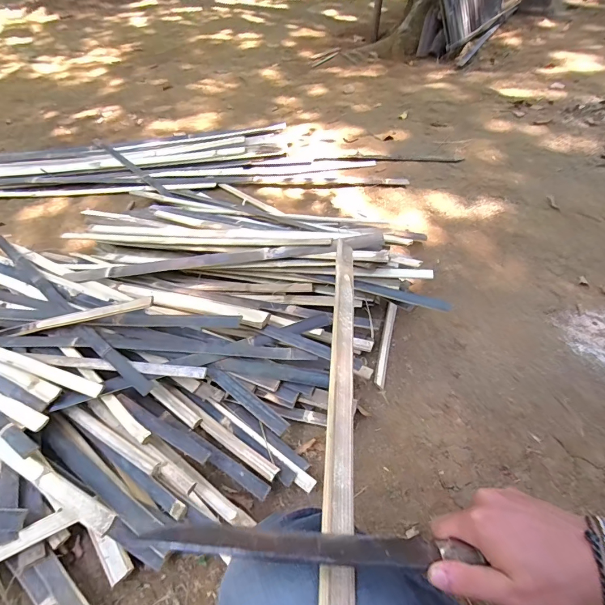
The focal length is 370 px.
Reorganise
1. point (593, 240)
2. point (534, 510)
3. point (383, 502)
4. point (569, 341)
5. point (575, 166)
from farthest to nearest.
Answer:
point (575, 166)
point (593, 240)
point (569, 341)
point (383, 502)
point (534, 510)

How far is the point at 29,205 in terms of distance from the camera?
5.201 ft

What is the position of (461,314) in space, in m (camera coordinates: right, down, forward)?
(0.432, 0.033, 1.007)

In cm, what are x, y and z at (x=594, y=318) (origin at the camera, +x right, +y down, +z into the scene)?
(77.9, 4.2, 98.8)

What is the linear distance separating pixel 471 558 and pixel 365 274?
0.65m

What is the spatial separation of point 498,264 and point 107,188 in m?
1.55

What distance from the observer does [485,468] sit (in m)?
0.74

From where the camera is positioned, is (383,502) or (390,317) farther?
(390,317)

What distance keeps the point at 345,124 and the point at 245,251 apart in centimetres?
133.0

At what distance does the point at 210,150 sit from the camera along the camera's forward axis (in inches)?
67.85

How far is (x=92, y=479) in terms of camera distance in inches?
28.16

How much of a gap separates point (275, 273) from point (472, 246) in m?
0.65

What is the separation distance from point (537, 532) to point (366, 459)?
1.693ft

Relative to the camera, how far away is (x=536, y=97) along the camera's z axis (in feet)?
6.41

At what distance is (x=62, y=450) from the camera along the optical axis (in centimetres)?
75.6

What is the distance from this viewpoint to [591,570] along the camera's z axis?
0.26m

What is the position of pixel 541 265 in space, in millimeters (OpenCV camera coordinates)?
(719, -112, 1115)

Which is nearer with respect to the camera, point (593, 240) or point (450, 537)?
point (450, 537)

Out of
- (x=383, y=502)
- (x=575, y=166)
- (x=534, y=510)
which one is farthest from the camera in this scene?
(x=575, y=166)

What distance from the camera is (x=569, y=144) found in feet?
5.17

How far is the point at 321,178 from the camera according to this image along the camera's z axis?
1.50 meters

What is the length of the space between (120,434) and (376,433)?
52.8 cm

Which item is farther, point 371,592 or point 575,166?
point 575,166
